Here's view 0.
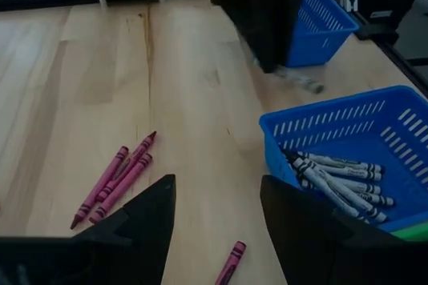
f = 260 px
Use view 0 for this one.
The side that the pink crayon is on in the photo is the left.
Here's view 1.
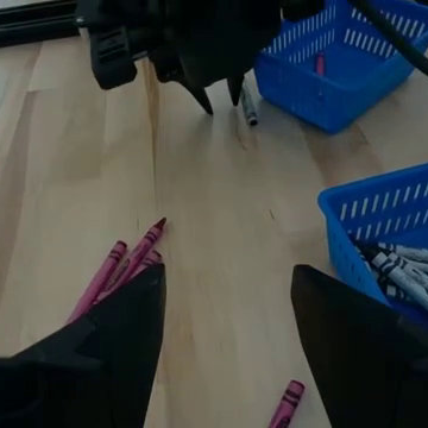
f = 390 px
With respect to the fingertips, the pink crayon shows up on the right side of the frame.
